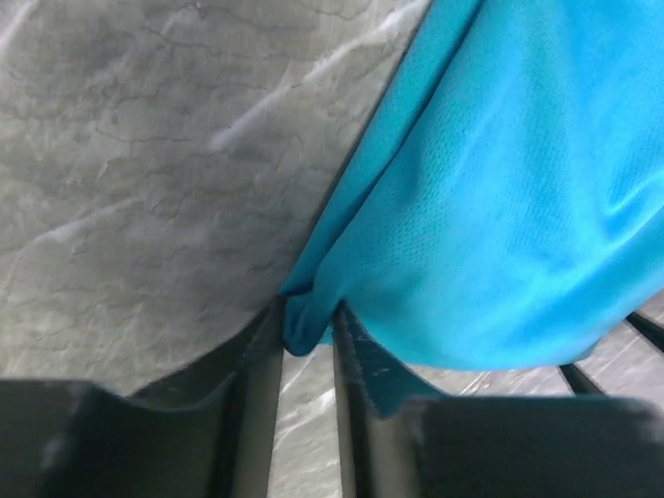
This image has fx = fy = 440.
[INFO] sensor-to-pixel (x=529, y=278) distance (metres): 0.182
[INFO] depth to pixel (x=242, y=55) (metres): 0.101
[INFO] farther from lens, pixel (x=61, y=242) or pixel (x=637, y=385): pixel (x=637, y=385)
[INFO] depth to pixel (x=182, y=473) (metres): 0.055
[INFO] pixel (x=132, y=68) range from camera (metres): 0.092
[INFO] pixel (x=200, y=167) depth from viewpoint (metres): 0.111
[INFO] pixel (x=242, y=55)–pixel (x=132, y=68) distance (metres): 0.024
